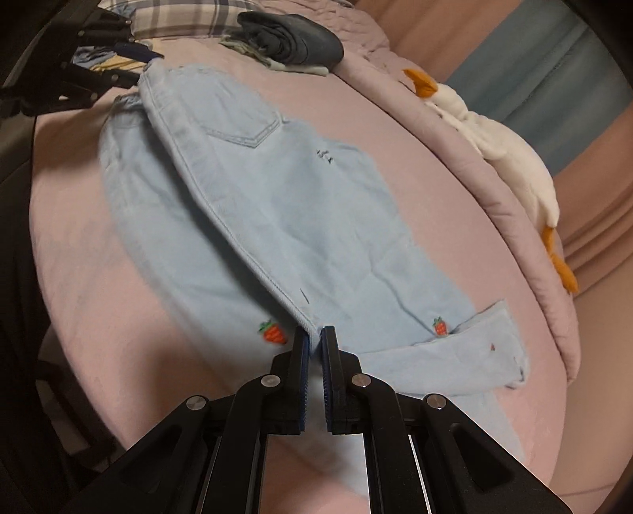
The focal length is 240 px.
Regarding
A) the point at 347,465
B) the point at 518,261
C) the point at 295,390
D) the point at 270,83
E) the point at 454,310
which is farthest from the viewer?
the point at 518,261

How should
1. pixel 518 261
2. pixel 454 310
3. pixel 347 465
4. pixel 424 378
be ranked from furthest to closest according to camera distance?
pixel 518 261 > pixel 454 310 > pixel 424 378 > pixel 347 465

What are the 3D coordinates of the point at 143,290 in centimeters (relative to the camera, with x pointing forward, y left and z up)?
(11.6, 10.0, -1.2)

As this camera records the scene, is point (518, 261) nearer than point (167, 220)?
No

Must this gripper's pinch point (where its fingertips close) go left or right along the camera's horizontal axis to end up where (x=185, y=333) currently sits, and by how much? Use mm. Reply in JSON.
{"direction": "left", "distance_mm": 73}

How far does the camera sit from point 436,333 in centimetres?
18.6

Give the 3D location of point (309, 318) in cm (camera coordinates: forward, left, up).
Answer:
(11.9, 0.4, -2.4)

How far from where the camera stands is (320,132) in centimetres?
30.3

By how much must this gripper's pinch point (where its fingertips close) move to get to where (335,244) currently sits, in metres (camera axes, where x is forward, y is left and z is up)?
(0.041, -0.011, 0.054)

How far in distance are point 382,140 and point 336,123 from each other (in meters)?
0.094

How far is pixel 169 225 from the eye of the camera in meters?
0.132

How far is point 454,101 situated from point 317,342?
2.855 feet

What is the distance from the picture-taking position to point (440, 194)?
0.383 m

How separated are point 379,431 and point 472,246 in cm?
39.4

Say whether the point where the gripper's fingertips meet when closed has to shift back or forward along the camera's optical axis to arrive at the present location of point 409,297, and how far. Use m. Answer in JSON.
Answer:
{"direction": "forward", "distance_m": 0.056}

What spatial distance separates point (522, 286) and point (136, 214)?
2.167 ft

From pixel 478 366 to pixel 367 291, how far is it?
0.157 meters

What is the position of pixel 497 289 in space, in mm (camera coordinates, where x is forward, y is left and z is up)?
(331, -300, -33)

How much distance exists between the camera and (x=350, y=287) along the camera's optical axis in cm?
16.7

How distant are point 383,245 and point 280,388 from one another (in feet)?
0.492

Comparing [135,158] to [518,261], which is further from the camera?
[518,261]

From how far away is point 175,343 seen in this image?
113 millimetres

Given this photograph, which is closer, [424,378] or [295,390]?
[295,390]

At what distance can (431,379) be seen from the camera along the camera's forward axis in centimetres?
16.2

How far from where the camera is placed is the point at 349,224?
18.3 cm

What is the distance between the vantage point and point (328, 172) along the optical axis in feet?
0.631

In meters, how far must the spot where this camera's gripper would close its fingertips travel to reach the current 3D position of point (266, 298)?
0.036
